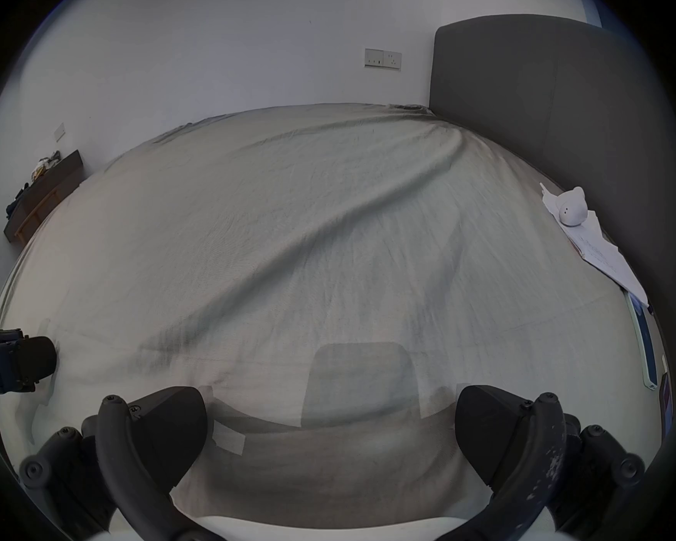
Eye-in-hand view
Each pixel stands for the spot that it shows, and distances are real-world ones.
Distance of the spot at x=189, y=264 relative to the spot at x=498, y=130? 82.7 centimetres
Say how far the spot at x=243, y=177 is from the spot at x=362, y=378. 24.8 centimetres
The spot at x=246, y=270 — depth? 13.4 centimetres
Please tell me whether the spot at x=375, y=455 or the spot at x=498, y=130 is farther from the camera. The spot at x=498, y=130
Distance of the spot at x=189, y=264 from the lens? 13.8 centimetres
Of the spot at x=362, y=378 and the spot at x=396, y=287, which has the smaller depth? The spot at x=362, y=378
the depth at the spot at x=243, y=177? 23.4 centimetres
